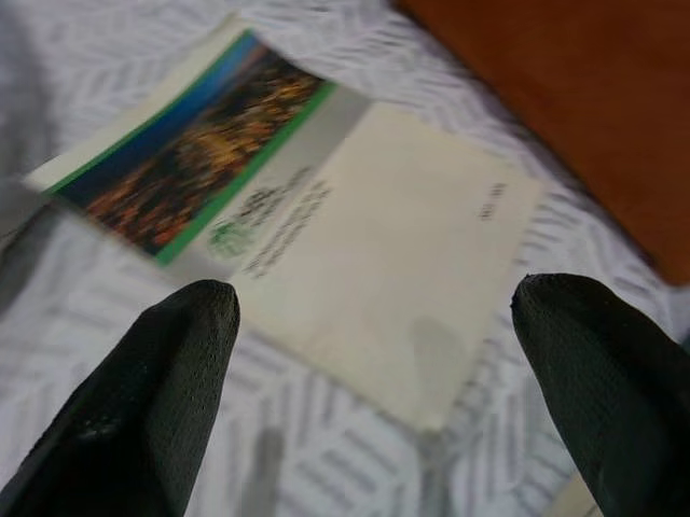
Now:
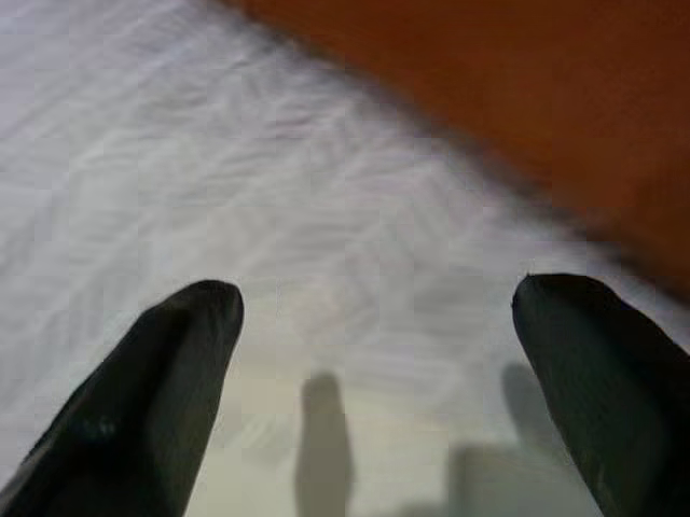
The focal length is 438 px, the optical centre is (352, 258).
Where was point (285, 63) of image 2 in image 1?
out of view
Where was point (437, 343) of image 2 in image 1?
[435, 145]
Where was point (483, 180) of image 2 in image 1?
[473, 82]
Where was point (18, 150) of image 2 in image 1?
out of view
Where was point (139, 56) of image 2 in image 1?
out of view
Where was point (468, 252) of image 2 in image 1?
[459, 112]
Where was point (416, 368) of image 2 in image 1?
[422, 153]
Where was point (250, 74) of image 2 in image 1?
out of view
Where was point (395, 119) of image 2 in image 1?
[429, 38]
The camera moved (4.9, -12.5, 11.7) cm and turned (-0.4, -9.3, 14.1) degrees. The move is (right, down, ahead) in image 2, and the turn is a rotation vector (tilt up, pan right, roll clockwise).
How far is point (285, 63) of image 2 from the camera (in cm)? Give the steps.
Same point in image 1: out of view, so can't triangulate
Estimated depth ~ 24.8 cm
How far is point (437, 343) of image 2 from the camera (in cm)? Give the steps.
Same point in image 1: (435, 145)
Lens distortion: small
Without the rotation = (435, 145) rotated by (0.4, 9.3, -14.1) degrees = (479, 111)
Parallax in y = 111 - 343 = -232 px
Pixels from centre = 111 - 258 = -147 px
Depth = (focal length * move down - pixels from centre * move ahead) / parallax = (438 * (-12.5) - (-147) * 11.7) / (-232) = (-5475 - (-1719.9)) / (-232) = -3755.1 / (-232) = 16.2 cm
